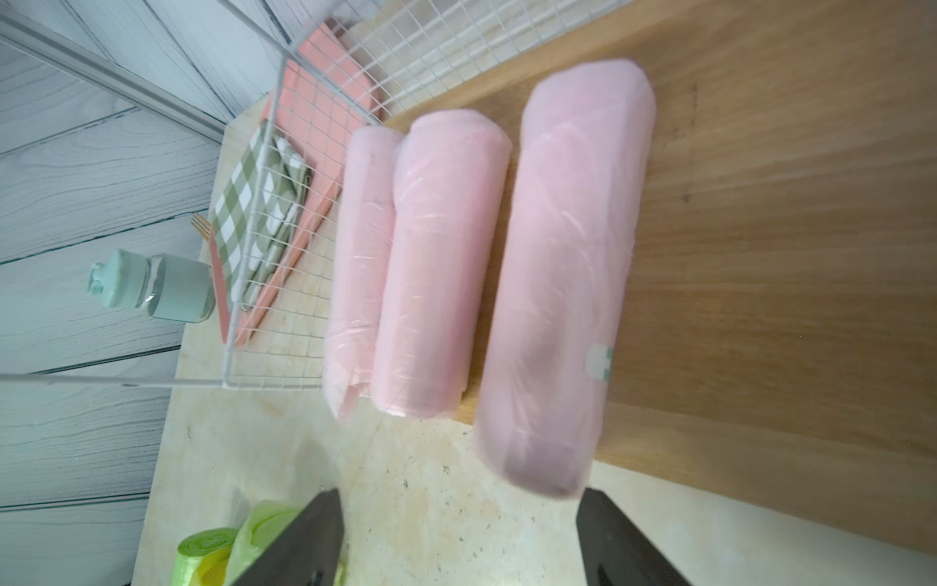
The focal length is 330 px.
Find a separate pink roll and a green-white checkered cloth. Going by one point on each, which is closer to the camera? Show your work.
Separate pink roll: at (587, 123), depth ≈ 10.7 cm
Green-white checkered cloth: at (284, 190), depth ≈ 32.0 cm
Compare the depths: 10.7 < 32.0
Closer to the camera: separate pink roll
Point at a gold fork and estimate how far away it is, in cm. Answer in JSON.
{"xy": [200, 222], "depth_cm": 48.2}
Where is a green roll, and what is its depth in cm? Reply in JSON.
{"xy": [203, 552], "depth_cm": 27.6}
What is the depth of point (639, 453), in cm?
11.9
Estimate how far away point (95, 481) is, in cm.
49.3
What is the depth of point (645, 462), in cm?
11.7
